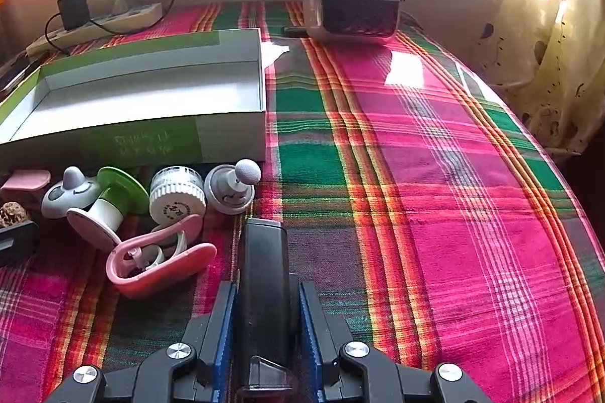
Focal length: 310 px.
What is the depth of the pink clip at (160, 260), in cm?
13.3
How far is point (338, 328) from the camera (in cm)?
8.7
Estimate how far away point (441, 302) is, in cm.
12.2
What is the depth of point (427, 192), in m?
0.165
